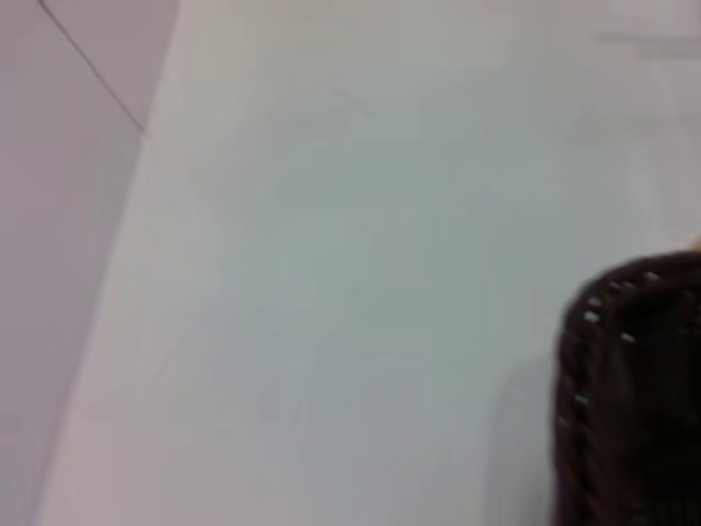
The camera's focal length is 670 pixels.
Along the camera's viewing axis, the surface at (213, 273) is 0.42 m out.
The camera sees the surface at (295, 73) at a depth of 0.51 m.
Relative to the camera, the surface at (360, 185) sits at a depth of 0.45 m.
